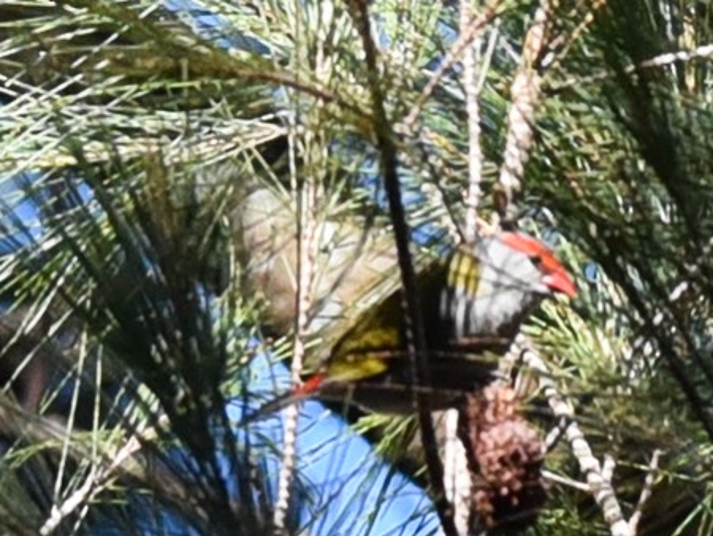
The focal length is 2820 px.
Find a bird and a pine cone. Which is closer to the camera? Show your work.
Bird: at (450, 325), depth: about 94.7 cm
Pine cone: at (504, 460), depth: about 83.7 cm
Compare the depths: 83.7 < 94.7
Closer to the camera: pine cone
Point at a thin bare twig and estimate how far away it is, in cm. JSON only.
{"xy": [298, 363], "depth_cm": 83.0}
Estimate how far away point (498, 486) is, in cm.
82.8
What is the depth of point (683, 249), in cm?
74.2
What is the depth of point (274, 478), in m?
0.79
